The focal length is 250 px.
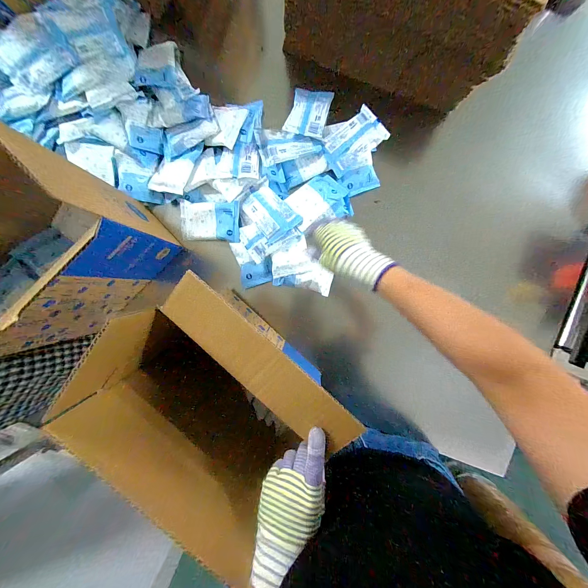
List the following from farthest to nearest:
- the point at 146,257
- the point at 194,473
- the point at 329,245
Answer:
1. the point at 194,473
2. the point at 146,257
3. the point at 329,245

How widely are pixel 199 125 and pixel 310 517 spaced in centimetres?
68.4

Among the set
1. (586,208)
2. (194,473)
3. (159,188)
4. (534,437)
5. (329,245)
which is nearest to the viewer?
(534,437)

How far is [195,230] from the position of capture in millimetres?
547

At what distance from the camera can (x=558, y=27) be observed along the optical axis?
667 mm

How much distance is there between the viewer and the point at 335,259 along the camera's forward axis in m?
0.377

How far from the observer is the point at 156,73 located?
0.549m

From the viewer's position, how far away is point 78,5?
510 mm

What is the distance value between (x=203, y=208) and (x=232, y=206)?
6.1cm

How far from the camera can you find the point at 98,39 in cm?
52.0

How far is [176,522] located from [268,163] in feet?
3.860

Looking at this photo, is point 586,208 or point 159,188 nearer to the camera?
point 159,188

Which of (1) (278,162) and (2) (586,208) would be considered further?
(2) (586,208)

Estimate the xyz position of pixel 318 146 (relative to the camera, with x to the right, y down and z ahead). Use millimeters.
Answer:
(52, -321, 545)

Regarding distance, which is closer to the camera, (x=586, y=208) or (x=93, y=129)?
(x=93, y=129)

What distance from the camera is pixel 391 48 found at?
0.556 m

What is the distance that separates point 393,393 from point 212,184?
768 mm

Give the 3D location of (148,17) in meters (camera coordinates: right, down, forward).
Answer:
(-0.345, -0.656, 0.594)

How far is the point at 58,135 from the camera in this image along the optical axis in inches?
20.28

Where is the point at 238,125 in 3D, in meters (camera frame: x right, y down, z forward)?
(-0.113, -0.345, 0.514)

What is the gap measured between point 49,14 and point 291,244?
0.639 metres

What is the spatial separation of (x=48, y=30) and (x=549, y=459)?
0.994 metres

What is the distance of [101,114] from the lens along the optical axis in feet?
1.634
